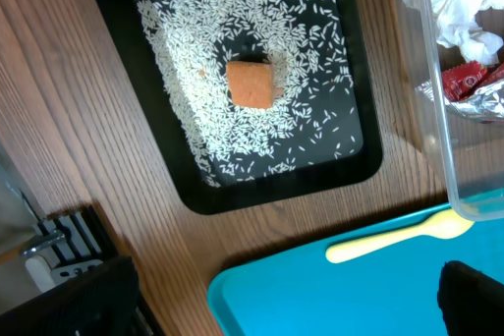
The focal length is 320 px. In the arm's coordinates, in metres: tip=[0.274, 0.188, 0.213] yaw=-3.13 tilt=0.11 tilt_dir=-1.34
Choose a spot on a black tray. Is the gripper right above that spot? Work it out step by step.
Black tray: pixel (207, 199)
Where the gripper would land: (294, 117)
Gap right in the picture ≈ -0.084 m
Gap up in the picture ≈ -0.080 m
Picture right, in the arm's axes = (cos(yaw), sin(yaw)) = (cos(-3.13), sin(-3.13)) = (-1.000, -0.012)
Picture up, in the arm's axes = (-sin(yaw), cos(yaw)) = (0.012, -1.000)
Move = gap right × picture right + gap up × picture up = -0.084 × (-1.000, -0.012) + (-0.080) × (0.012, -1.000) = (0.083, 0.081) m
New position = tip + move = (0.274, 0.188) + (0.083, 0.081) = (0.357, 0.269) m
Distance to move = √(0.083² + 0.081²) = 0.116 m
Lined up (within 0.02 m)? 0.116 ≥ 0.02, so no
